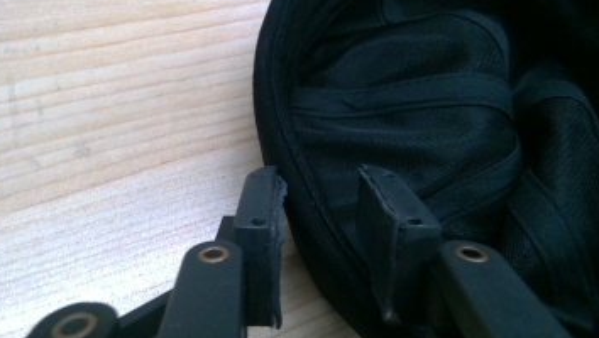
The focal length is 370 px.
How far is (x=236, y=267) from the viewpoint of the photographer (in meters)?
0.065

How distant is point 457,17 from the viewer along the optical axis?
0.171 metres

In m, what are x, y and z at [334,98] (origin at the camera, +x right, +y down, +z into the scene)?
(0.014, -0.029, 0.154)

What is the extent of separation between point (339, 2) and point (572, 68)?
113 millimetres

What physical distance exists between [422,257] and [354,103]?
9.0 centimetres

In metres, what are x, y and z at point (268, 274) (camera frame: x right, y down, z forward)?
(-0.006, 0.022, 0.074)

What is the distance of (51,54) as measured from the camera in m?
0.147

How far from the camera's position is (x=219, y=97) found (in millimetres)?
155

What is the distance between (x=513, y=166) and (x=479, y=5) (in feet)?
0.318

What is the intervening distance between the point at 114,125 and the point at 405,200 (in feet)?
0.369

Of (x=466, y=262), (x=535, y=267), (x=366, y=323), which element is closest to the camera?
(x=466, y=262)

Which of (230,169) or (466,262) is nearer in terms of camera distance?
(466,262)

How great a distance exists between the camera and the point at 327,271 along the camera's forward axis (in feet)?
0.307

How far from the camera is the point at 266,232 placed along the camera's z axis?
2.86 inches

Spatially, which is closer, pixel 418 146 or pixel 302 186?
pixel 302 186

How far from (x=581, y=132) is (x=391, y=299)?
0.394ft

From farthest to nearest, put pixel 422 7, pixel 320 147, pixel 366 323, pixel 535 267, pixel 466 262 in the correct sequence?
pixel 422 7 > pixel 320 147 > pixel 535 267 > pixel 366 323 > pixel 466 262

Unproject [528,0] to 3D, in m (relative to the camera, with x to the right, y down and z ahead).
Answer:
(0.110, -0.081, 0.182)

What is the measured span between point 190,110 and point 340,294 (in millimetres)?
96

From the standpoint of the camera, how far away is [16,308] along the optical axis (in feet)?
0.344

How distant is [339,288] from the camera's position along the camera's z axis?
9.2 cm

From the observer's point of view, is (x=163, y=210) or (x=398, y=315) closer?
(x=398, y=315)

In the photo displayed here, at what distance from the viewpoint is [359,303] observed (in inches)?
3.49
